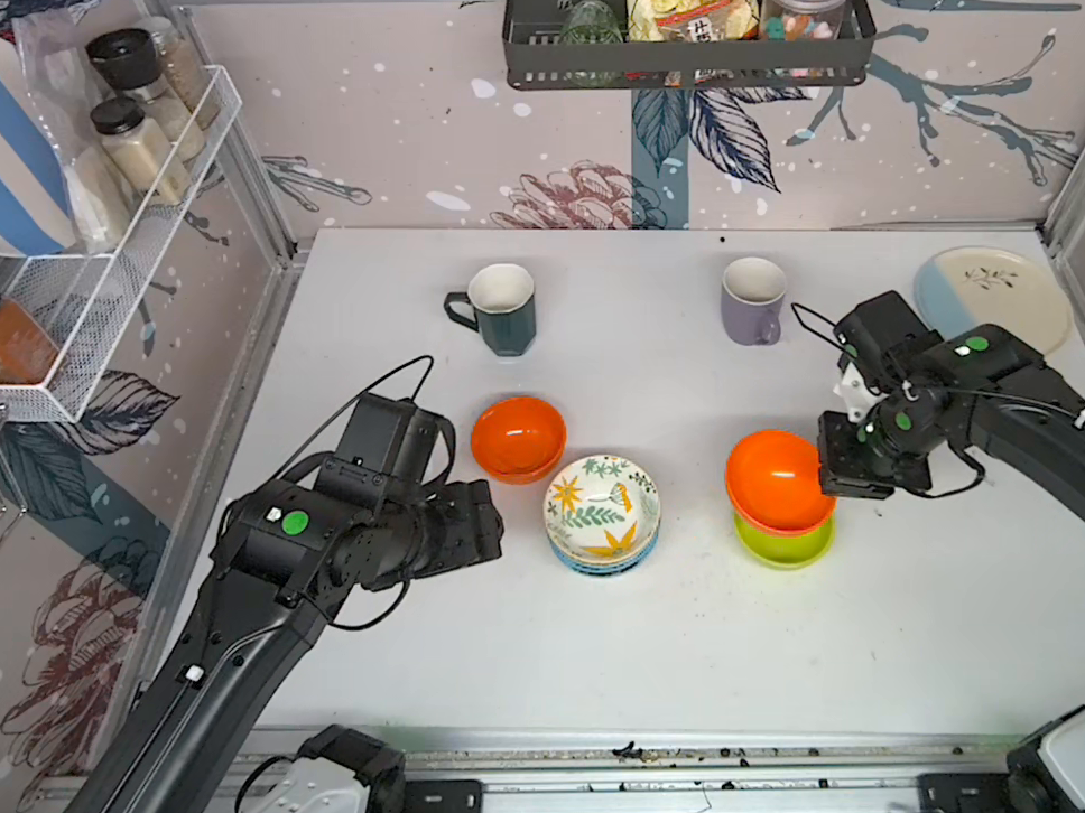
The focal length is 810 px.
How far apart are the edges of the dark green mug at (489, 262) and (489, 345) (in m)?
0.106
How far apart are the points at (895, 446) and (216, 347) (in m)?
0.940
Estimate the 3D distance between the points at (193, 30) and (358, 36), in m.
0.191
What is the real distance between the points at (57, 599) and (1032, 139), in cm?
133.2
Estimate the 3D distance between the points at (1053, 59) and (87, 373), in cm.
115.9
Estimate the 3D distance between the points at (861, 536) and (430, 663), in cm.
48.6
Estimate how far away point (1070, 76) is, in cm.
110.8
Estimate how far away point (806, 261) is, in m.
1.211
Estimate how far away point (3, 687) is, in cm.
74.5
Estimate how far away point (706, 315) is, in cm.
115.0
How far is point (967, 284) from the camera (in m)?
1.171
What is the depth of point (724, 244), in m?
1.234
